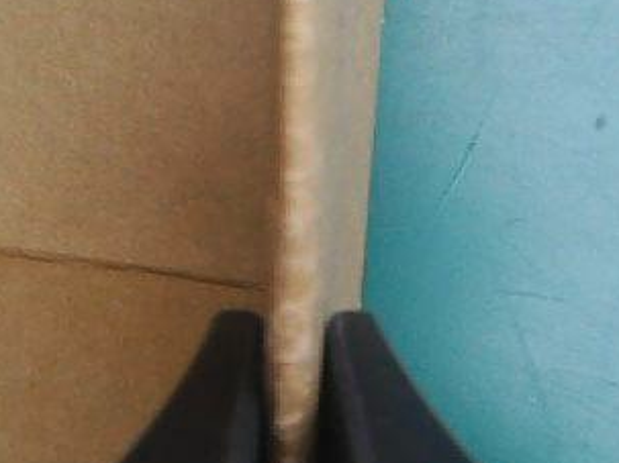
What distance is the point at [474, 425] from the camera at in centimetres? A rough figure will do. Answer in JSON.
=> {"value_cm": 31}
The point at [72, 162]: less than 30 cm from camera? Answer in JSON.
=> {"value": true}
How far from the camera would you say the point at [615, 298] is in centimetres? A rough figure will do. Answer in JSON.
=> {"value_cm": 30}
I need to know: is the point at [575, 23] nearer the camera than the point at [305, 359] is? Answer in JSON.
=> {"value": false}
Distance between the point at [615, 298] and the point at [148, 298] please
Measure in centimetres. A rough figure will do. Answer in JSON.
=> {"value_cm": 16}
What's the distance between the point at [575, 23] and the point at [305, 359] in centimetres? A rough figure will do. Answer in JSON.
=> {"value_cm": 22}
